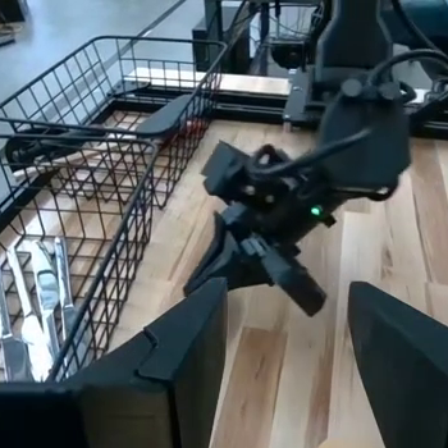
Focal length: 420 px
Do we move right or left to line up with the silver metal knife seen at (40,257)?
I'd say left.
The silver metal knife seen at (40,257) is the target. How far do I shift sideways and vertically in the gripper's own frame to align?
The gripper should go 0.249 m left and 0.128 m down.
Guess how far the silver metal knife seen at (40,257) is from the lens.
Estimated at 0.462 m.
